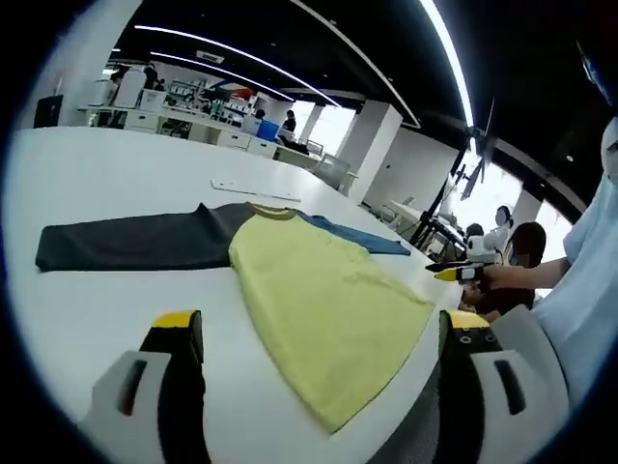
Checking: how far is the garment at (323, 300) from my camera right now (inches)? 10.9 inches
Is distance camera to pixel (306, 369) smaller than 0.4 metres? yes
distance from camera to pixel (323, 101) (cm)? 552.2 centimetres
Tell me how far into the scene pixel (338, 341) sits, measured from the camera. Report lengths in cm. 21.7 centimetres
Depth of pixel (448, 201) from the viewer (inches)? 36.0 inches
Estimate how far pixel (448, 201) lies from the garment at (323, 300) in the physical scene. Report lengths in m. 0.960 metres
